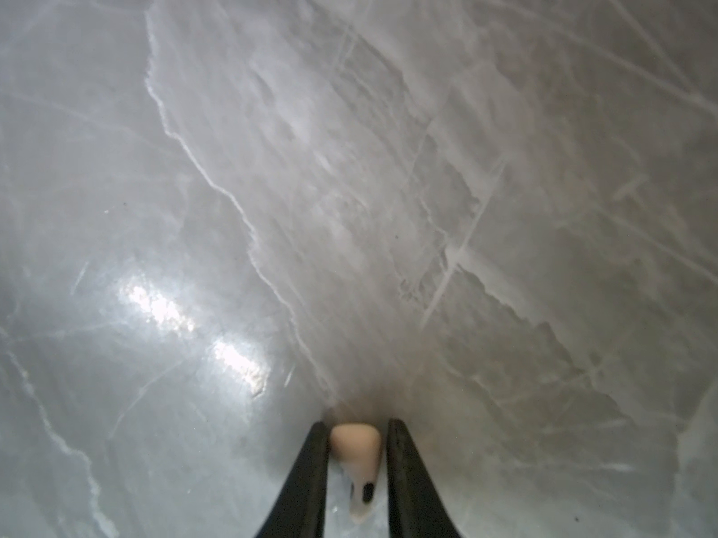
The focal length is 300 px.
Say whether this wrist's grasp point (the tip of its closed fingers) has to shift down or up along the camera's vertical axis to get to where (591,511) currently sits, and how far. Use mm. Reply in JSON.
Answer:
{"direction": "down", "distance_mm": 27}

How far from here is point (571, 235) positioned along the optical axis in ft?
0.299

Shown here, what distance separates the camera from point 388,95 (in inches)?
3.29

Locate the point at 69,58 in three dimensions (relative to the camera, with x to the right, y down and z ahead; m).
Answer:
(-0.078, -0.053, 0.079)

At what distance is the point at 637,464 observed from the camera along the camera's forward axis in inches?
4.05

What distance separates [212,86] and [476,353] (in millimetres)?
106

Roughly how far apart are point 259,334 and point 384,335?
38 mm

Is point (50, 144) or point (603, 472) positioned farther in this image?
point (603, 472)

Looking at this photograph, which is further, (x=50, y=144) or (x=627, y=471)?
(x=627, y=471)

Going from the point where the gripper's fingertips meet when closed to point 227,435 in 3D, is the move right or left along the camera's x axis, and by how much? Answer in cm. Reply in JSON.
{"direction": "left", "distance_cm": 4.1}

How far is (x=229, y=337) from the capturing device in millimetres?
92

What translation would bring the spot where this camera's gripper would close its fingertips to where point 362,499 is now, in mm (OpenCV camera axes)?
(3, 17, 0)

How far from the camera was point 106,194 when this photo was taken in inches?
3.33

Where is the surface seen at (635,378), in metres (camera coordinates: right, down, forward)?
(0.088, 0.033, 0.098)

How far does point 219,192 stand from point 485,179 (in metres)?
0.077

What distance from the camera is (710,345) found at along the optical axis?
0.098 metres

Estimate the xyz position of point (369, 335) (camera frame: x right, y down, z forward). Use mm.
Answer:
(3, 19, 93)

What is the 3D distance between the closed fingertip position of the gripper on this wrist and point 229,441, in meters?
0.040

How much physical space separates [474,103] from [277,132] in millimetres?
55

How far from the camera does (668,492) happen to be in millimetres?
105

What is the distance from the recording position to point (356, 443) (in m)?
0.093

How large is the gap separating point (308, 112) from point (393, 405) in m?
0.086

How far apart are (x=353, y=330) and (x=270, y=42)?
7.9cm

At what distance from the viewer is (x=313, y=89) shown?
0.083 m
